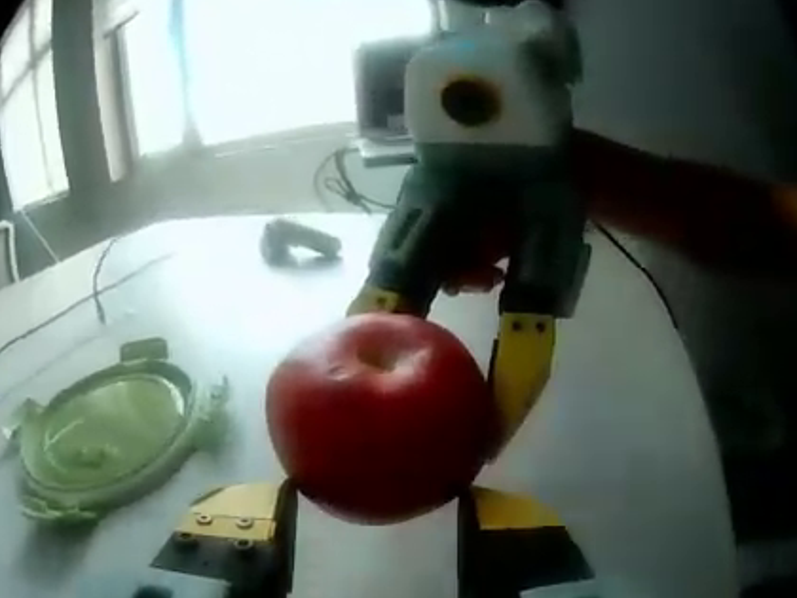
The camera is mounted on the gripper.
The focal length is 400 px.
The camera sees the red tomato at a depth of 9.5 centimeters.
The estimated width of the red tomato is 6.0 centimeters.
